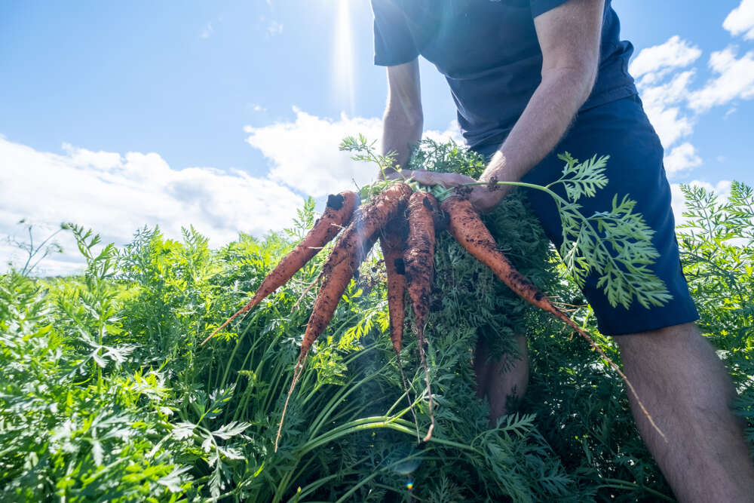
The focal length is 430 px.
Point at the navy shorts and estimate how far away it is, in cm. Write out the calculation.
Pixel: (623, 179)
Edges: (590, 108), (657, 328)
Apparent size = √((657 − 590)² + (328 − 108)²) = 230 px
Physical size ≈ 40.0 cm
Distance = focal length × physical size / apparent size = 430 × 40.0 / 230 = 74.8 cm
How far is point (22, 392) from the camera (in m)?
0.440
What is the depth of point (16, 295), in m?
0.491
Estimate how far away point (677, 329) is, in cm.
69.7
